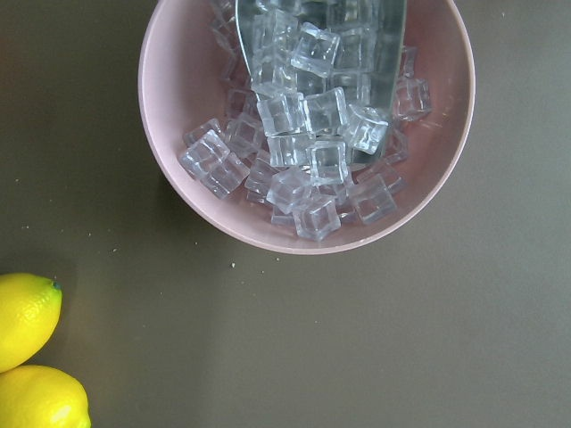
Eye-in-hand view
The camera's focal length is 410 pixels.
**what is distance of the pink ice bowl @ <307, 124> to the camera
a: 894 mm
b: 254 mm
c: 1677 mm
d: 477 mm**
b

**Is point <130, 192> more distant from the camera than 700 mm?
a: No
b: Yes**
a

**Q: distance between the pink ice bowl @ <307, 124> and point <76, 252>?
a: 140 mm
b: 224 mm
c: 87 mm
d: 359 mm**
b

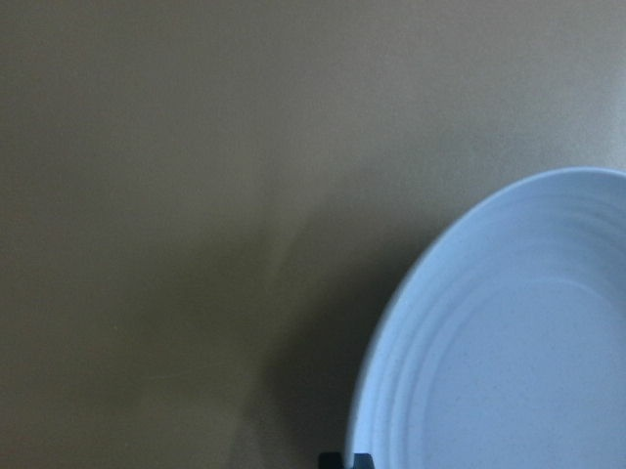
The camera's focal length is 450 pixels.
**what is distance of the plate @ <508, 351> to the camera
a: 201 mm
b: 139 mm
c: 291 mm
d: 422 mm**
a

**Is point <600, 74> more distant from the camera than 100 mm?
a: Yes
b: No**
a

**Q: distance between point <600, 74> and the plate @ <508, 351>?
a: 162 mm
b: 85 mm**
a

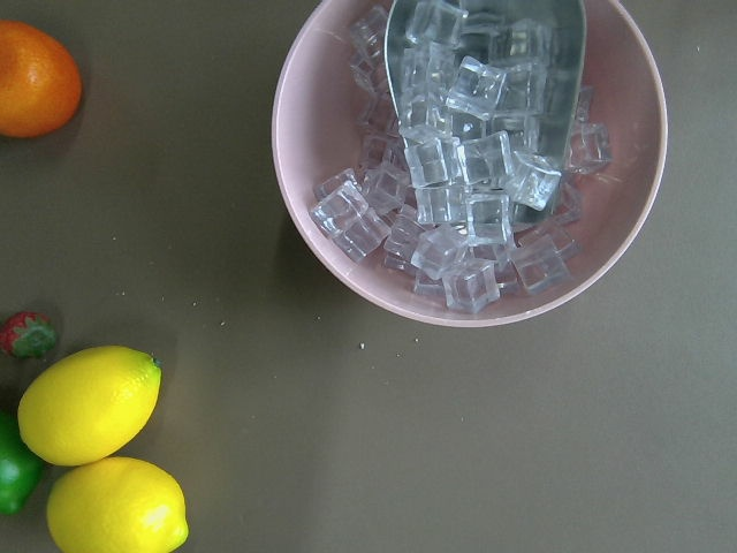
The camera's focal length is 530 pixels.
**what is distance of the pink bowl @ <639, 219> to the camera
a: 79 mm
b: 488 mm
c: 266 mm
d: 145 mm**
c

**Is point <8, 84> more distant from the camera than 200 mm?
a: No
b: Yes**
b

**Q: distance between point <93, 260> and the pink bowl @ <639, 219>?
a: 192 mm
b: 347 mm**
b

